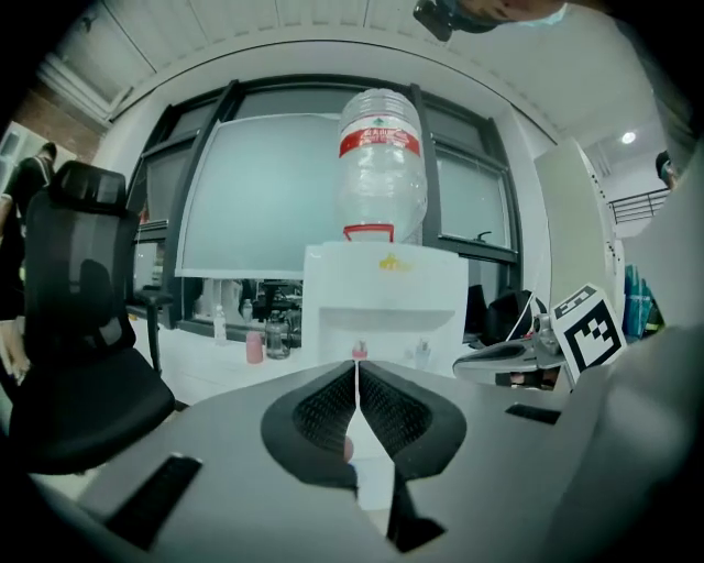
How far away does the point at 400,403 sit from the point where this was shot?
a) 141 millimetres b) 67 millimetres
b
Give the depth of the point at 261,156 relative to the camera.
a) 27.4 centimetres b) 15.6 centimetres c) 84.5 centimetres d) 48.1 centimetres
c
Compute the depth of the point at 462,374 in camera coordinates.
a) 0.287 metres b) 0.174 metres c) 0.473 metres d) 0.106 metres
b
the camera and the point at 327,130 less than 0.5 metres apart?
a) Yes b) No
b
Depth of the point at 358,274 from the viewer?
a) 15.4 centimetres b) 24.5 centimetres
b
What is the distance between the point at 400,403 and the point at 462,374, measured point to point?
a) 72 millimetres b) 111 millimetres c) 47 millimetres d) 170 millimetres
d
